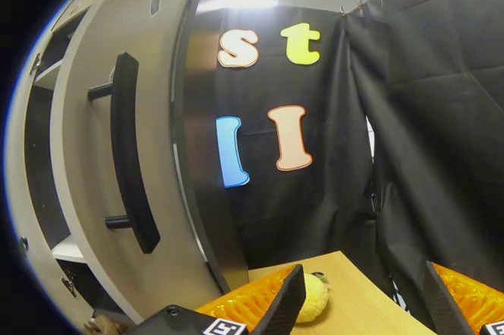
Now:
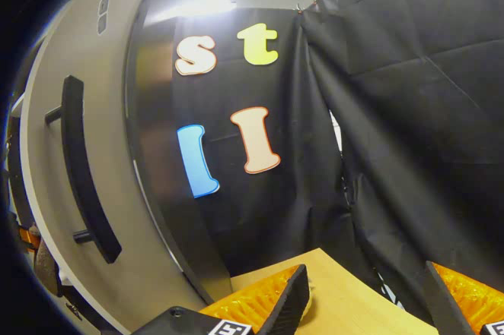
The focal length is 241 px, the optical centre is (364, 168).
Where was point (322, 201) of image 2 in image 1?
[348, 205]
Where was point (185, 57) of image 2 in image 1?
[227, 49]
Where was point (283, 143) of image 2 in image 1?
[317, 143]
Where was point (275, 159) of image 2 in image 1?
[307, 159]
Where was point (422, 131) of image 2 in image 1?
[457, 146]
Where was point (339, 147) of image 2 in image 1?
[371, 154]
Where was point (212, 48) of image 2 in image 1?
[255, 43]
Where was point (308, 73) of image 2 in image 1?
[348, 77]
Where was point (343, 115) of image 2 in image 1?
[379, 122]
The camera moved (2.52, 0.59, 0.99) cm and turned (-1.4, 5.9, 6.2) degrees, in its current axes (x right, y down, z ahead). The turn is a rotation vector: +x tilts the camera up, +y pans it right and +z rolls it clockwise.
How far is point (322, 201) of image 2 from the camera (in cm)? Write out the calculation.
Same point in image 1: (348, 205)
Lens distortion: too large to triangulate
Depth by eye ≈ 109.3 cm
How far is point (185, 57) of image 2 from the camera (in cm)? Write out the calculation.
Same point in image 1: (227, 49)
Lens distortion: too large to triangulate
Depth by eye ≈ 68.7 cm
